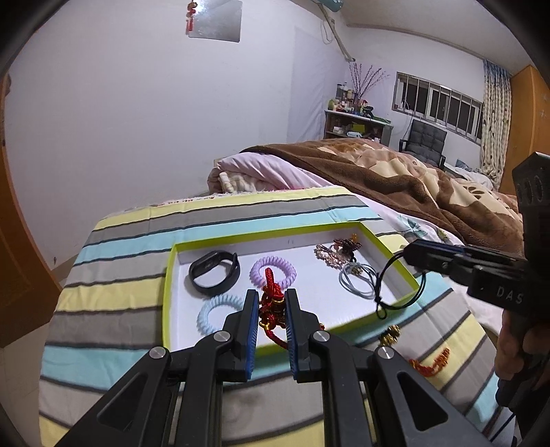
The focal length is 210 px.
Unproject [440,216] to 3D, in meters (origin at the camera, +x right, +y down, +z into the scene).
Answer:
(0.562, -0.080, 0.543)

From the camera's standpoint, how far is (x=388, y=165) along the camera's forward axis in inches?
28.95

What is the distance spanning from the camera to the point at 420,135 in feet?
5.604

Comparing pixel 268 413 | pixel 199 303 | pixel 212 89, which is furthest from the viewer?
pixel 212 89

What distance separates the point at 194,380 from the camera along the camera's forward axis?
5.3 centimetres

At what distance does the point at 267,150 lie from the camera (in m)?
0.699

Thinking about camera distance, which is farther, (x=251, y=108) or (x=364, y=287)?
(x=251, y=108)

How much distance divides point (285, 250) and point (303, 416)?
0.215 metres

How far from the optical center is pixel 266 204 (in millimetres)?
408

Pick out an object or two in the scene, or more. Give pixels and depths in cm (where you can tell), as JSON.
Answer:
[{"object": "striped cloth", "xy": [120, 309], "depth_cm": 19.3}, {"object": "red-orange tassel", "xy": [441, 360]}, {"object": "brown blanket", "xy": [412, 179], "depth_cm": 62.1}, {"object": "blue coil hair tie", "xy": [214, 315]}, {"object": "black band", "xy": [214, 272]}, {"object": "red knotted cord charm", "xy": [273, 303]}]

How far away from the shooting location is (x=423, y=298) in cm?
22.9

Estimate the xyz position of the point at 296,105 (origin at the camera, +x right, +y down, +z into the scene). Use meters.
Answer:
(0.222, -1.270, 1.690)

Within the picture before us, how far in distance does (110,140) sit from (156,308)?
3.571 ft

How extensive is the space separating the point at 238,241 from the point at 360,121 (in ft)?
8.206

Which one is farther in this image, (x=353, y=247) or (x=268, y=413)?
(x=353, y=247)

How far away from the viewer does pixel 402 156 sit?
2.695 ft

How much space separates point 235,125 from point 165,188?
668 millimetres

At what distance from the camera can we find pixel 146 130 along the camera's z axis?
904mm
